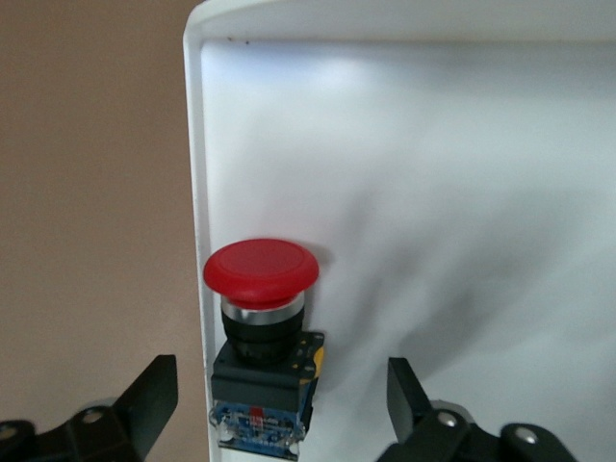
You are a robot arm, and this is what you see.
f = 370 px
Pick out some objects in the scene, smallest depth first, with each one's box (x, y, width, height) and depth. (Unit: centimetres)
1. red emergency stop button: [204, 239, 115, 71]; 16.6 cm
2. white plastic tray: [185, 0, 431, 462]; 17.8 cm

